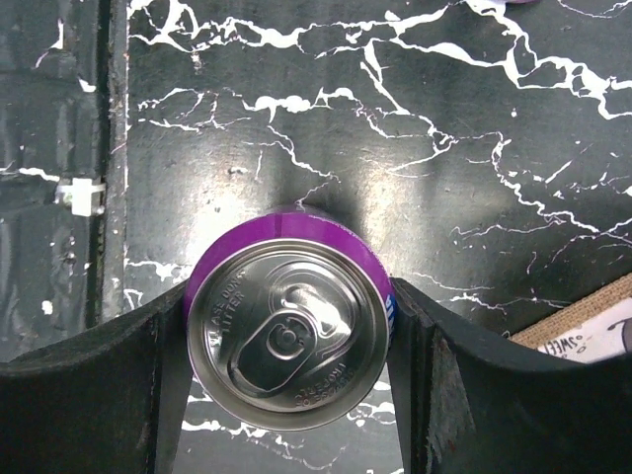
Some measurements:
### What is the distance between the camera and the surface at 436,67 (m)?
0.204 m

### What's the z-distance of the surface at 267,76 from the camera (m)?
0.204 m

### Find the depth of the surface at 542,90. Give it in m.
0.206 m

### how far away is the surface at 138,98 from the camera in this shot
Give it in m.
0.206 m

### The surface at 163,407 or the surface at 168,116, which one's closer?
The surface at 163,407

### distance camera the surface at 605,250
Give it in m.
0.221 m

### Estimate the true distance between the surface at 542,90 and the surface at 436,67. Give it in m.
0.059 m

### Q: distance between the surface at 605,250 and the surface at 168,116 (m)?
0.257 m

